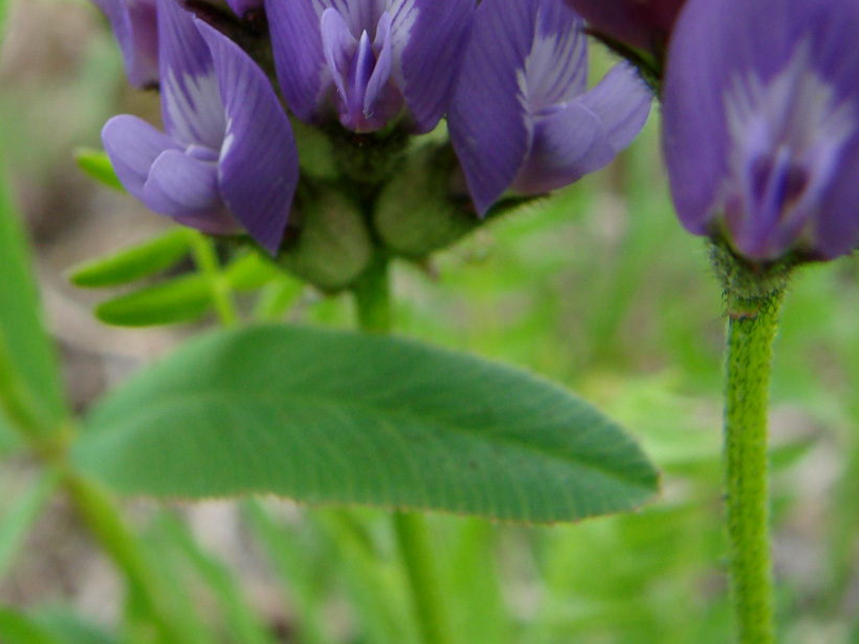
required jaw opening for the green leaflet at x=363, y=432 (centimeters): 0.5
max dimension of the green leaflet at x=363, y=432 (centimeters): 1.7
